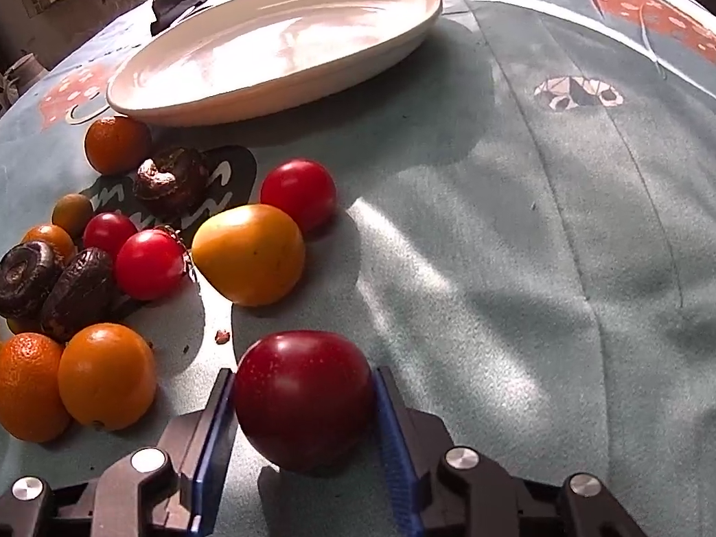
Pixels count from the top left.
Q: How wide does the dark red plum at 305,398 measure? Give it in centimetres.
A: About 4 centimetres
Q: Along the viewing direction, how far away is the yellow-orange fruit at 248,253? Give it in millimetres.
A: About 142 millimetres
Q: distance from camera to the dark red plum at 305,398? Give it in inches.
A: About 4 inches
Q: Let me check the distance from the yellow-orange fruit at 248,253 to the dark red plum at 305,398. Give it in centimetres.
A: About 6 centimetres
